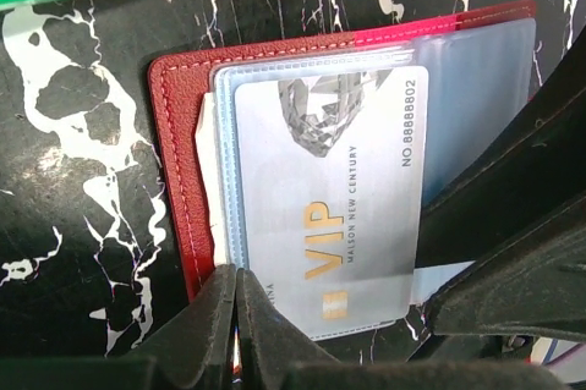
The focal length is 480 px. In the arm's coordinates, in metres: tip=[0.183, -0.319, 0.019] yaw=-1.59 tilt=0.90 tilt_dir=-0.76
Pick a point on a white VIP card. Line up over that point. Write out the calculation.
White VIP card: pixel (329, 142)
Where the gripper would land: (223, 273)
Error right in the picture: about 0.018 m
Error up in the picture: about 0.042 m
Picture right, in the arm's axes = (cos(yaw), sin(yaw)) = (cos(-1.59), sin(-1.59)) = (-0.019, -1.000)
Picture up, in the arm's axes = (-sin(yaw), cos(yaw)) = (1.000, -0.019)
Move = error right * picture right + error up * picture up = 0.018 * (-0.019, -1.000) + 0.042 * (1.000, -0.019) = (0.042, -0.019) m
Target = tip + move = (0.183, -0.319) + (0.042, -0.019) = (0.225, -0.338) m
Length of the move = sqrt(0.042^2 + (-0.019)^2) = 0.046 m
Lined up already (within 0.02 m)? 0.046 >= 0.02, so no
